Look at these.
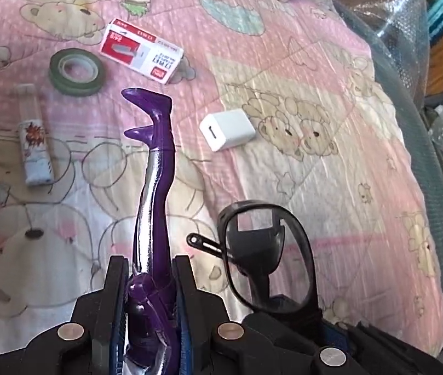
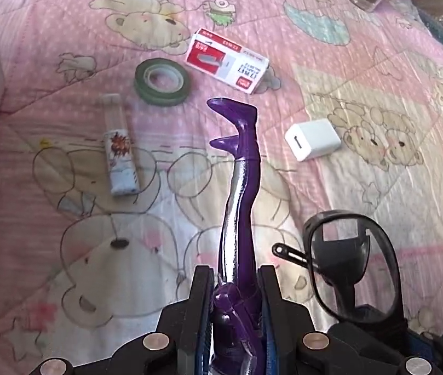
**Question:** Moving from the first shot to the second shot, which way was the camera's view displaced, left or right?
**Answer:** left

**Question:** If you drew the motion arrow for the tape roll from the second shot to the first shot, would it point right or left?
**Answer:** left

